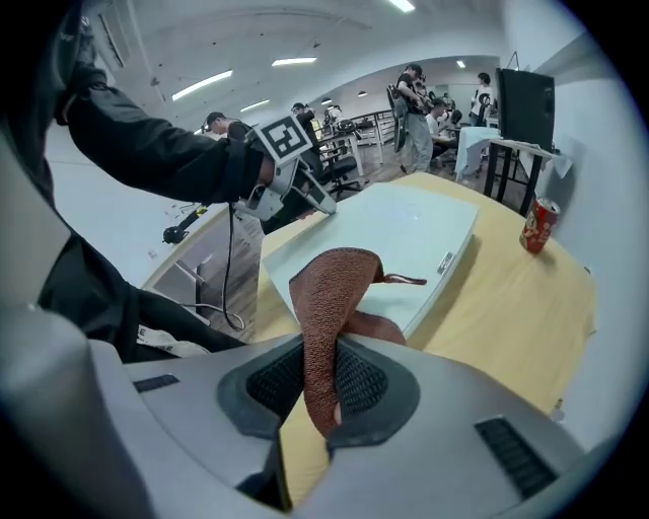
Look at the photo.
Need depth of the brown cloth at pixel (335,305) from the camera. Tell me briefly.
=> Measured from the camera, the brown cloth at pixel (335,305) is 9.2 centimetres away.
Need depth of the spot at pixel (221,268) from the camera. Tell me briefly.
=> Measured from the camera, the spot at pixel (221,268) is 203.2 centimetres away.
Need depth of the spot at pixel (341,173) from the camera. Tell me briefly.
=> Measured from the camera, the spot at pixel (341,173) is 175.7 centimetres away.
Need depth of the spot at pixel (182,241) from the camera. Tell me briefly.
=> Measured from the camera, the spot at pixel (182,241) is 97.9 centimetres away.
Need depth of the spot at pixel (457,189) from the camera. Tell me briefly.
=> Measured from the camera, the spot at pixel (457,189) is 32.5 centimetres away.
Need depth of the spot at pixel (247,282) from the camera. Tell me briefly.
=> Measured from the camera, the spot at pixel (247,282) is 160.6 centimetres away.
